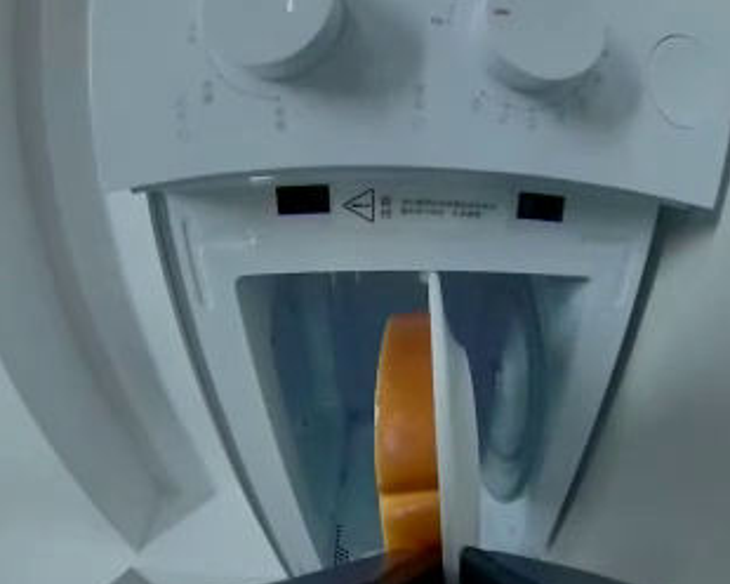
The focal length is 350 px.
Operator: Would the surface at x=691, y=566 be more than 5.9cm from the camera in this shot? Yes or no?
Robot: Yes.
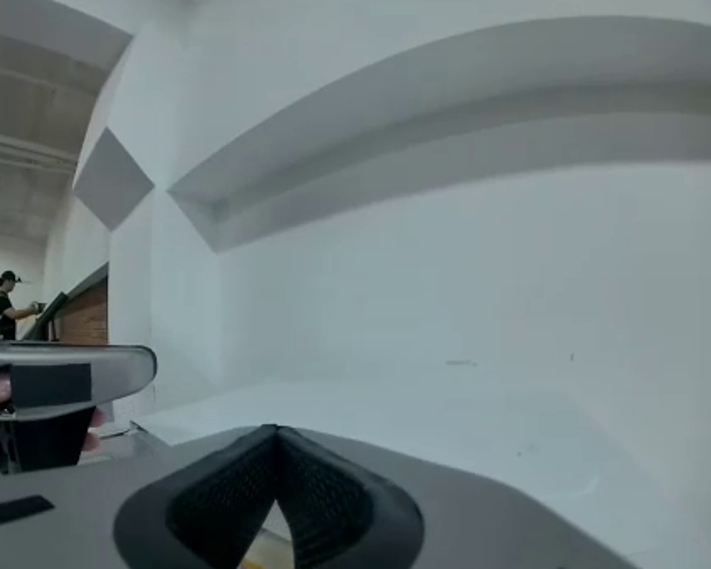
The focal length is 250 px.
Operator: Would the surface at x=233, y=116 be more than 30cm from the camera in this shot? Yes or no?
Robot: Yes.
